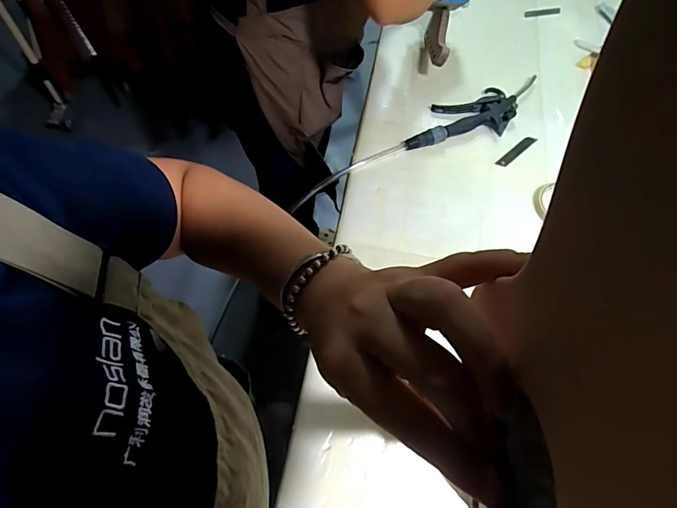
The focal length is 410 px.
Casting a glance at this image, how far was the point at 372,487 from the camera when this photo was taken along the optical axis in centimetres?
48.5

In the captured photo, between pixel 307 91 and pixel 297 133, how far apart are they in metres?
0.09

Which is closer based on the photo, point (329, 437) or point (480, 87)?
point (329, 437)

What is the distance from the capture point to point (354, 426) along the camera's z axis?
0.52 metres

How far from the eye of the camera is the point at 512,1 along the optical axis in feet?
4.12

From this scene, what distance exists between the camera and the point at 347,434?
513mm

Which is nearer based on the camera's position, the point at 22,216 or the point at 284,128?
the point at 22,216

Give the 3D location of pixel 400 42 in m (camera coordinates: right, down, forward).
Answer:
(0.130, -0.442, 0.865)

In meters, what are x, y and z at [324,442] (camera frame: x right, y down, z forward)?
(-0.017, 0.229, 0.505)

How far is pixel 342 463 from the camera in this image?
19.51 inches

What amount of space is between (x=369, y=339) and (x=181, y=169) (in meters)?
0.24

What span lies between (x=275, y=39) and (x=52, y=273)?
59.0 centimetres

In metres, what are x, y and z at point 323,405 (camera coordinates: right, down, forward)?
(-0.019, 0.192, 0.526)

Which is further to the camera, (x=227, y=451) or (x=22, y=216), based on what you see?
(x=227, y=451)

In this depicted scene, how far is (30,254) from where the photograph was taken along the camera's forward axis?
19.4cm

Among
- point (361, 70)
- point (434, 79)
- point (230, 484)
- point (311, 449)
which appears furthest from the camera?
point (361, 70)

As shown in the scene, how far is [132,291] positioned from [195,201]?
0.10 meters

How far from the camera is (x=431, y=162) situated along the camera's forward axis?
0.71 m

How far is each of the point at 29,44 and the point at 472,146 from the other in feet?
5.15

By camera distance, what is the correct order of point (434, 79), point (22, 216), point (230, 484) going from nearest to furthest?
point (22, 216) → point (230, 484) → point (434, 79)

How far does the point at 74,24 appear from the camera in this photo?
1606 millimetres

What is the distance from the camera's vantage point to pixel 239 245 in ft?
0.97

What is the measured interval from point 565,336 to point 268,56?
0.67m
